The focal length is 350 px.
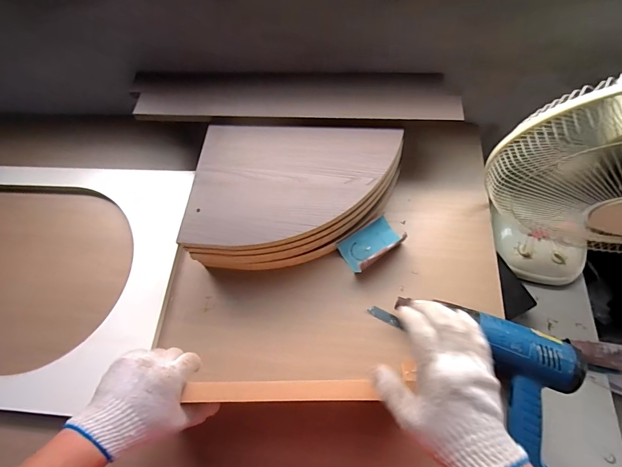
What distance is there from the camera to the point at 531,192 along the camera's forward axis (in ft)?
2.04

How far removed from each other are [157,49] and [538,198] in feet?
2.57

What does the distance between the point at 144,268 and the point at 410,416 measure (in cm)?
56.4

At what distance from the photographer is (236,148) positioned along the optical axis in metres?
0.65

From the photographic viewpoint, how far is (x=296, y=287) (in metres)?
0.66

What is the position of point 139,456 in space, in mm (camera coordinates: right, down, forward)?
(-252, 326, 511)

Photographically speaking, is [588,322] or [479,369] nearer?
[479,369]

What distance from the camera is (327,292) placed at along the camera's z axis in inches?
25.62

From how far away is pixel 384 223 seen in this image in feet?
2.21

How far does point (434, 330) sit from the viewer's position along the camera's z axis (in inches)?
14.48

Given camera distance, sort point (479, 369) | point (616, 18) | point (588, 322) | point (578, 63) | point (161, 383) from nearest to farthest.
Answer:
point (479, 369)
point (161, 383)
point (616, 18)
point (578, 63)
point (588, 322)

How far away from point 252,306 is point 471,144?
56.0 centimetres

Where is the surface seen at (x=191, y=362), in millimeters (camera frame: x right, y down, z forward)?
(-156, 169, 455)

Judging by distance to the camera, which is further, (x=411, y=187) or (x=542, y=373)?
(x=411, y=187)

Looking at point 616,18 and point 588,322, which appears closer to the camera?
point 616,18

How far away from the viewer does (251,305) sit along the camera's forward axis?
0.65 meters

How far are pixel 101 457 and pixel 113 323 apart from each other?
32.9 cm

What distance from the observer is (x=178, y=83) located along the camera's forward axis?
0.76 m

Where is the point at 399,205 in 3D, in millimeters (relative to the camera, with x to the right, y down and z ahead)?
(177, -56, 699)

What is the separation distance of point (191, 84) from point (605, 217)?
0.82 meters

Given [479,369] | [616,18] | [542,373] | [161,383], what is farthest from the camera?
[616,18]

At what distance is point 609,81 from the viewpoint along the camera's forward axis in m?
0.42

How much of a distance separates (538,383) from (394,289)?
246 mm
